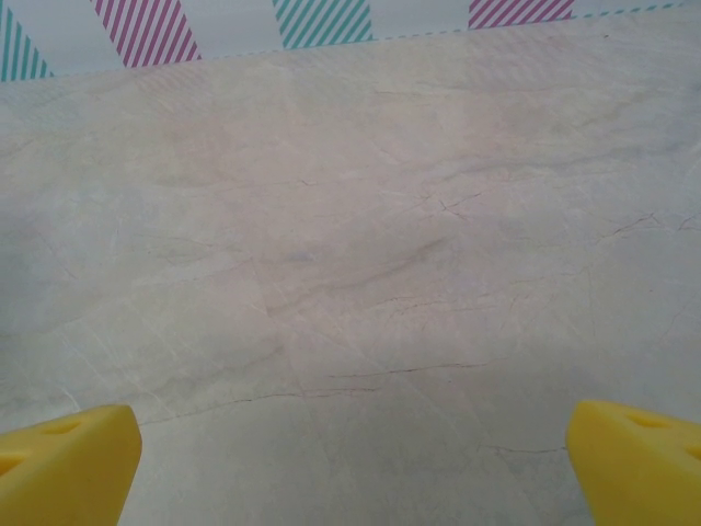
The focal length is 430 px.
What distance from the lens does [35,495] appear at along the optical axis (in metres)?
0.065

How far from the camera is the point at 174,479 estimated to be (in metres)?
0.162

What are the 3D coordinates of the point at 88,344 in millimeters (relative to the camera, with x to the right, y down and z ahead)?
(-126, 39, 210)

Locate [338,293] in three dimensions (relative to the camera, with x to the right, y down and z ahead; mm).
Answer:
(-3, 14, 207)

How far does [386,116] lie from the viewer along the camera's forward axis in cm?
30.0

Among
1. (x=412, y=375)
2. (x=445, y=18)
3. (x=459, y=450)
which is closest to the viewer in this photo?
(x=459, y=450)

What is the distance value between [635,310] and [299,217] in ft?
0.554

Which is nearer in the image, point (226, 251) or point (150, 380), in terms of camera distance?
point (150, 380)

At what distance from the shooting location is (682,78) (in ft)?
0.913

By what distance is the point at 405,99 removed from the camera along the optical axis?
31.1cm

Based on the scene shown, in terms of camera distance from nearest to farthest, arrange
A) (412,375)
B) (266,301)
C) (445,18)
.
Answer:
(412,375)
(266,301)
(445,18)

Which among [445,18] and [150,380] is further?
[445,18]

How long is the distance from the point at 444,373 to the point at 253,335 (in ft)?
0.285

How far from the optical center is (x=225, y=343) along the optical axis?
19.9 cm

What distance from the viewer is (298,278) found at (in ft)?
0.712

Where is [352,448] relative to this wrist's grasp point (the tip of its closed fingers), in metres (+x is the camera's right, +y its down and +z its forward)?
(0.001, 0.034, 0.067)

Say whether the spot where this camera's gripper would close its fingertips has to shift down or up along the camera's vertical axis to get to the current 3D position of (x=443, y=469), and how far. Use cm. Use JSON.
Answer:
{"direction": "down", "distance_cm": 3.7}

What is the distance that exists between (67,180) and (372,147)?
0.222 m

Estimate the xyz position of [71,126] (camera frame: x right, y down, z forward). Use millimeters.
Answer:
(-233, -117, 362)

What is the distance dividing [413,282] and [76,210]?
0.230 metres

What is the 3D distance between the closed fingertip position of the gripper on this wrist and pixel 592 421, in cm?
4.9

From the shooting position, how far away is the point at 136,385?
0.628 ft

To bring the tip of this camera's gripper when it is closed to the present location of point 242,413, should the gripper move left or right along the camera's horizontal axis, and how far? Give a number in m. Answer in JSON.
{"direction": "left", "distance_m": 0.044}

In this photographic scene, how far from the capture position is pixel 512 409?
6.33 inches

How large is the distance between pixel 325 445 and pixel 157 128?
0.285 metres

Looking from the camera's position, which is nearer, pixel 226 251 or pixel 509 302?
pixel 509 302
